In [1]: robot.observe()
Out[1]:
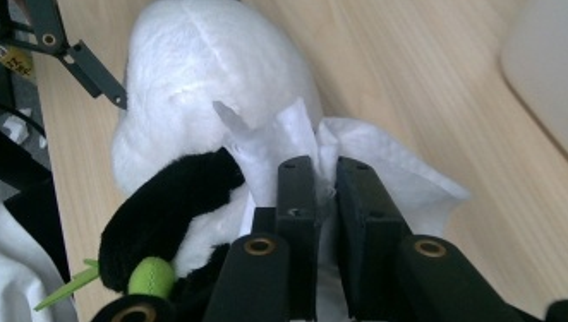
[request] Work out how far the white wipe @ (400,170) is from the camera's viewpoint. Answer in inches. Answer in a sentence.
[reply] It's about 4 inches away.
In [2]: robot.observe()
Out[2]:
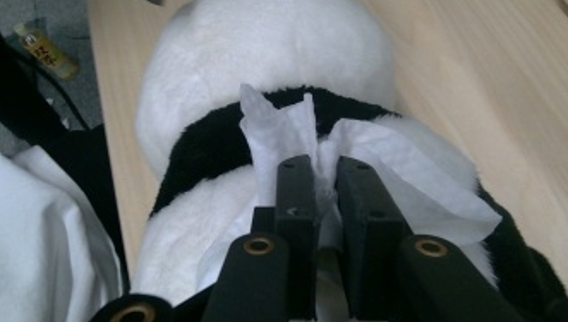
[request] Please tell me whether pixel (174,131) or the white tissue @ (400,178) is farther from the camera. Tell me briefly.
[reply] Looks like pixel (174,131).
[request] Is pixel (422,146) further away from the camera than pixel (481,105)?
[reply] no
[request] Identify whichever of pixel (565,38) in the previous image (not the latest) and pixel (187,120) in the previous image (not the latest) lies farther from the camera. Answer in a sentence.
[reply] I think pixel (565,38) in the previous image (not the latest).
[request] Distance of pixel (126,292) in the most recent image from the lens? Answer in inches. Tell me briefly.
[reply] Somewhere near 13 inches.
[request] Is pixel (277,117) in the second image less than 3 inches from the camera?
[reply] no
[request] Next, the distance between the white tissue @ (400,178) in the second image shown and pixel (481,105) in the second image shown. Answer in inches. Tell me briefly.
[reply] Looks like 7 inches.
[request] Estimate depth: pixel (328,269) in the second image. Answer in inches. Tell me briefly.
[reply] 4 inches or so.
